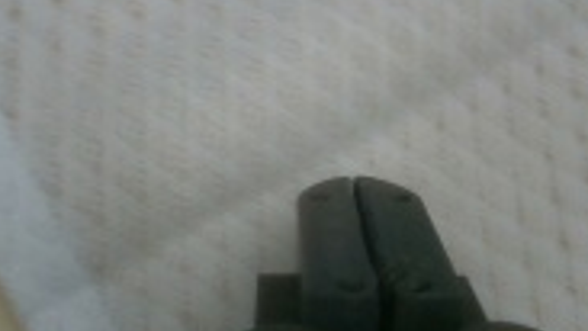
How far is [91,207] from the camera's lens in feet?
0.400

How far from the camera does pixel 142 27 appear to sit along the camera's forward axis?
0.129 metres

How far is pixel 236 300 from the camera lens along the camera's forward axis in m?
0.104

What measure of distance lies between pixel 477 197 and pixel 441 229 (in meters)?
0.012

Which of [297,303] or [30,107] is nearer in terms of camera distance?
[297,303]

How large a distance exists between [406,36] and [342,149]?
0.081 feet

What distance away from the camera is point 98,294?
118 mm

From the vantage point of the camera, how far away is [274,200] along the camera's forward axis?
11.9cm

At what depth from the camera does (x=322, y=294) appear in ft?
0.247

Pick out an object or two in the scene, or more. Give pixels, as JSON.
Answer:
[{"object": "mesh bag", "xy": [506, 43]}]

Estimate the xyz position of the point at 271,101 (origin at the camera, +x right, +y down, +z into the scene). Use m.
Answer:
(-0.004, -0.012, 0.129)

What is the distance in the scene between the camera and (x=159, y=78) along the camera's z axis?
12.8 centimetres

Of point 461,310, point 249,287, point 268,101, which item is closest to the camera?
point 461,310

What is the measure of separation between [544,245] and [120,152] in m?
0.079

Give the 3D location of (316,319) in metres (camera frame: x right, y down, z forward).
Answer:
(0.002, 0.017, 0.075)

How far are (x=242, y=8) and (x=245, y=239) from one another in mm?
46

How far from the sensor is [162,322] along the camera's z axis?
0.107m

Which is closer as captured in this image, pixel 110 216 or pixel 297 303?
pixel 297 303
